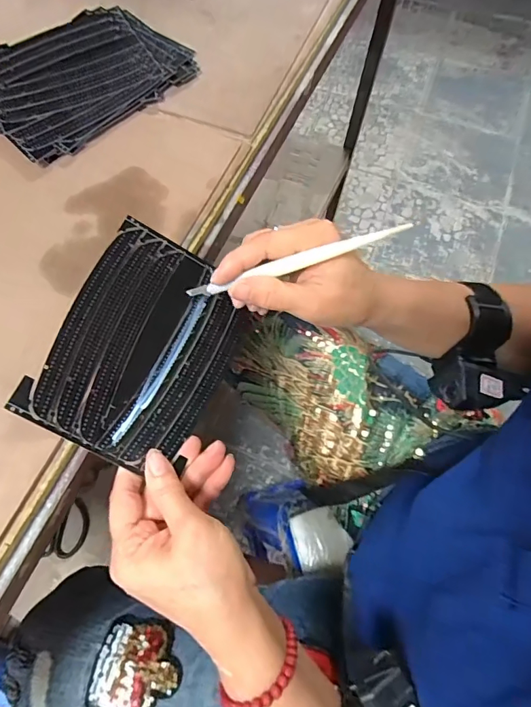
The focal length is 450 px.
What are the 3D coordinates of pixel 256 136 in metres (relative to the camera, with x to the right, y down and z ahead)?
(-0.009, -0.195, 0.391)

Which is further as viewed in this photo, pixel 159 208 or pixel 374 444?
pixel 374 444

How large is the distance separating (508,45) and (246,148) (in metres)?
1.49

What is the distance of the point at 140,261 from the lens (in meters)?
0.32

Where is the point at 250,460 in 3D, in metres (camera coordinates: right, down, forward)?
(-0.041, 0.233, 1.037)

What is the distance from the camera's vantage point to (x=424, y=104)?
1358 mm

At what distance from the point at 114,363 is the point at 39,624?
12.21 inches

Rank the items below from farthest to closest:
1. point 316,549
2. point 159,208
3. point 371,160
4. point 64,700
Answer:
point 371,160 → point 316,549 → point 64,700 → point 159,208

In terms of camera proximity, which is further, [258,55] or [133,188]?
[258,55]

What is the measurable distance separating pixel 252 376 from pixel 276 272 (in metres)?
0.30

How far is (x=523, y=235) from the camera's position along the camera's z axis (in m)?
1.24

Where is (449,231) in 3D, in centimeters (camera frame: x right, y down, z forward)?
(48.1, -33.0, 124.6)

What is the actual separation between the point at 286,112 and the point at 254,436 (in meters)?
0.76

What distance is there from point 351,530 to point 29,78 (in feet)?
1.84

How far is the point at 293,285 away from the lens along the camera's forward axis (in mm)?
300

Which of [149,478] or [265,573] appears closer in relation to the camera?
[149,478]

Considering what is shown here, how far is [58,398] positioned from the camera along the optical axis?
0.915ft

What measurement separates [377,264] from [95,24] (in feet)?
3.04

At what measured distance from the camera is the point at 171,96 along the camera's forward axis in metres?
0.40

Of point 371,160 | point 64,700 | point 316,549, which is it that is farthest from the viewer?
point 371,160

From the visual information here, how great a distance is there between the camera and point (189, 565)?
0.26 metres

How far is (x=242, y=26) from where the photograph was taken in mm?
434

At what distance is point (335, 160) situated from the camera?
3.284 feet
